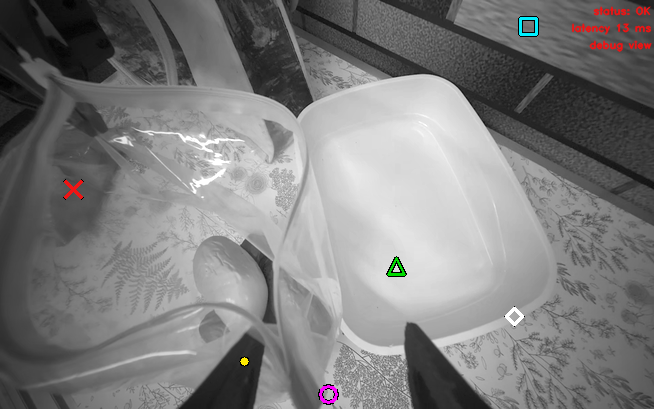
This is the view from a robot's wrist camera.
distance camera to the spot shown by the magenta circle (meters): 0.30
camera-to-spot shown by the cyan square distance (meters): 0.33
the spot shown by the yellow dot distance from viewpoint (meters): 0.08
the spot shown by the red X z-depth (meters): 0.37
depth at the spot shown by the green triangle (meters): 0.35
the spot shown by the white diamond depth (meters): 0.26
